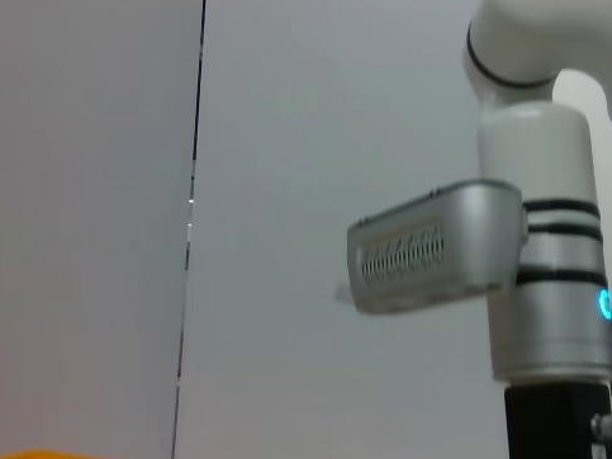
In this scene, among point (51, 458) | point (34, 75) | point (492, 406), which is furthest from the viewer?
point (492, 406)

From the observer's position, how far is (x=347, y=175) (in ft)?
2.759

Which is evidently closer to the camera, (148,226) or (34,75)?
(34,75)

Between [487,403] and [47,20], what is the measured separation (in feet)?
1.796

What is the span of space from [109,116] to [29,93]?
0.109m

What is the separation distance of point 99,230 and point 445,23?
418 millimetres

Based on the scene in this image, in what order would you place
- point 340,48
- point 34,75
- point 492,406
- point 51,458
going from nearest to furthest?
point 51,458, point 34,75, point 492,406, point 340,48

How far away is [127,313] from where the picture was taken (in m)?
0.784

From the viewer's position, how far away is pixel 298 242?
85.0 cm

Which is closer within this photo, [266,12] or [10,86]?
[10,86]

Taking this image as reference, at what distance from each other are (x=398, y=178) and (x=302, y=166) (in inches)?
4.31

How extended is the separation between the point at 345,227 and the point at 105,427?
12.55 inches

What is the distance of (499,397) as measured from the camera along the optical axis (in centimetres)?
76.8

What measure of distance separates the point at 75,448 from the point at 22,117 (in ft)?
0.996

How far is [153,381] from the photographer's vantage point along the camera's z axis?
0.830 meters

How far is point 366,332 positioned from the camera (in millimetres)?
815

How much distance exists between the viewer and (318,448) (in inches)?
32.18

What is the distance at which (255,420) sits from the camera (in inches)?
33.16

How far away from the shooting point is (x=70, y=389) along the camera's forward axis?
705mm

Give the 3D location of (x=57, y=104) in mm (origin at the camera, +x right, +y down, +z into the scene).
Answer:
(-221, -111, 689)

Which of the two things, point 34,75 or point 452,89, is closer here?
point 34,75

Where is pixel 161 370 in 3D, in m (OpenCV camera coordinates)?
(-0.158, 0.155, 0.843)

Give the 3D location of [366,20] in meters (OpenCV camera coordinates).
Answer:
(0.067, -0.229, 0.852)
